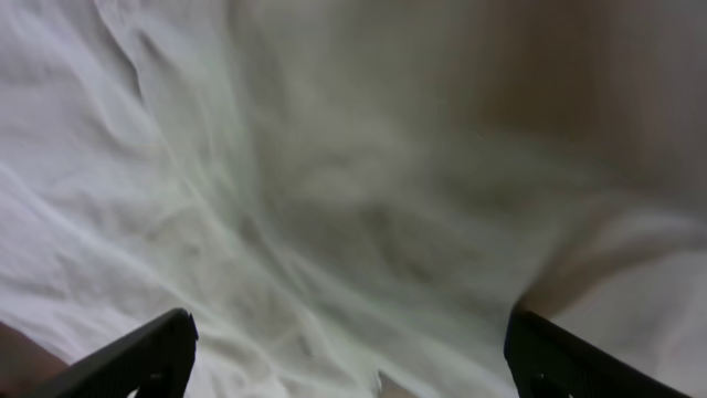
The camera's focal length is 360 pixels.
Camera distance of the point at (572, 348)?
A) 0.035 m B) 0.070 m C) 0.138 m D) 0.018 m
B
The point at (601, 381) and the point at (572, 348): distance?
0.009 m
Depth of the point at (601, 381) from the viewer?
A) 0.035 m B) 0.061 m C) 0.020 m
B
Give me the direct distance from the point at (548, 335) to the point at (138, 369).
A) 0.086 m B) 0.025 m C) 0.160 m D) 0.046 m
A
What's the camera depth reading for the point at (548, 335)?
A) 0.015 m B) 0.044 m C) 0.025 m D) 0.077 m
D
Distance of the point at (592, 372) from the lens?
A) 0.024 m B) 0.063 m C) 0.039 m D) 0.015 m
B
